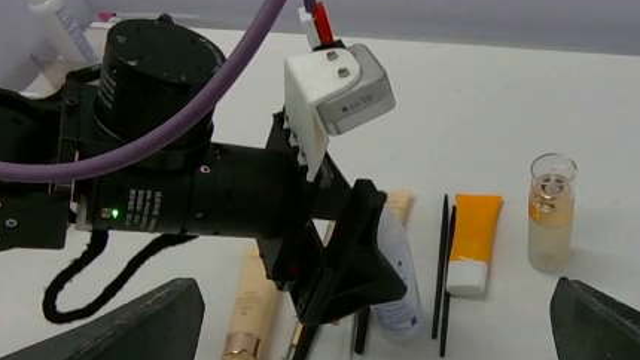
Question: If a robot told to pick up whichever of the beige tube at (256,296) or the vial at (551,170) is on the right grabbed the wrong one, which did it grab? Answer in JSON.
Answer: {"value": "the beige tube"}

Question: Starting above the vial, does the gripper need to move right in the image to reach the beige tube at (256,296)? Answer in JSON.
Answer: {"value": "no"}

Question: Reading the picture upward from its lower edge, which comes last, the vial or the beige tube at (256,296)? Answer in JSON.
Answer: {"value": "the vial"}

